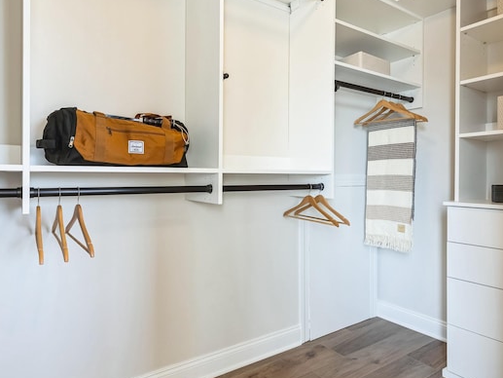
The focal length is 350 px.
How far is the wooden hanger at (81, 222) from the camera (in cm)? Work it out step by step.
Opposite edges: (77, 188), (93, 257)
True size: about 27.6 cm
Size in the image = sqrt((93 - 77)^2 + (257 - 188)^2) = 71 px
Depth = focal length * true size / size in the image = 350 * 27.6 / 71 = 136.1 cm
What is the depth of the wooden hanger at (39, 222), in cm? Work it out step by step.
Opposite edges: (37, 189), (42, 264)
True size: about 27.0 cm
Size in the image = sqrt((42 - 37)^2 + (264 - 189)^2) = 75 px
Depth = focal length * true size / size in the image = 350 * 27.0 / 75 = 126.0 cm
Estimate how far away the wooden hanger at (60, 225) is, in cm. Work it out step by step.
Opposite edges: (58, 189), (68, 262)
True size: about 27.7 cm
Size in the image = sqrt((68 - 58)^2 + (262 - 189)^2) = 74 px
Depth = focal length * true size / size in the image = 350 * 27.7 / 74 = 131.0 cm
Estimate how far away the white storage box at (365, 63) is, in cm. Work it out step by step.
Opposite edges: (342, 58), (390, 74)
True size: about 31.7 cm
Size in the image = sqrt((390 - 342)^2 + (74 - 58)^2) = 51 px
Depth = focal length * true size / size in the image = 350 * 31.7 / 51 = 217.5 cm
